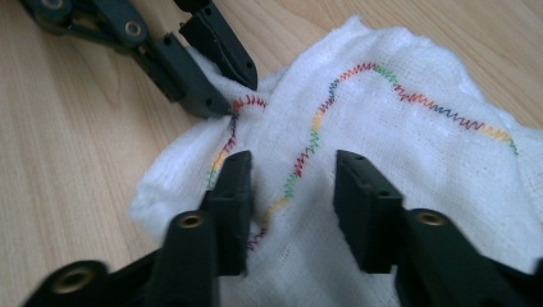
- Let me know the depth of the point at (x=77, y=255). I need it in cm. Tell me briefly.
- The point at (x=77, y=255) is at a depth of 10.7 cm.
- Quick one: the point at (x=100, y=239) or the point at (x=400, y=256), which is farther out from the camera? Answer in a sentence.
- Of the point at (x=400, y=256) and the point at (x=100, y=239), the one farther from the camera is the point at (x=100, y=239).
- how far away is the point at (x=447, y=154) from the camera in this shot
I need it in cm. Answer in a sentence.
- Looking through the camera, the point at (x=447, y=154) is about 9.5 cm away.
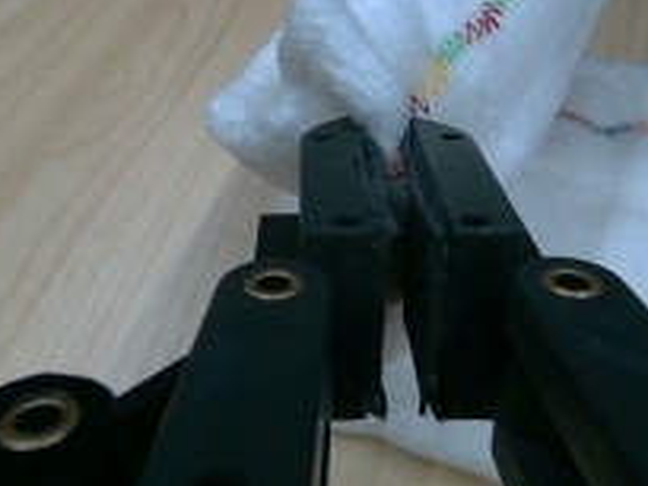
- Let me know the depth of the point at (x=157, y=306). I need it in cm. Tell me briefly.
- The point at (x=157, y=306) is at a depth of 18.7 cm.
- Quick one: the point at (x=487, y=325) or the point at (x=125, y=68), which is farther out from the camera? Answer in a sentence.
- Of the point at (x=125, y=68) and the point at (x=487, y=325), the one farther from the camera is the point at (x=125, y=68).
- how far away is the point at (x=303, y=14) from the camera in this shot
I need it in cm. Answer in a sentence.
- Looking through the camera, the point at (x=303, y=14) is about 9.7 cm away.
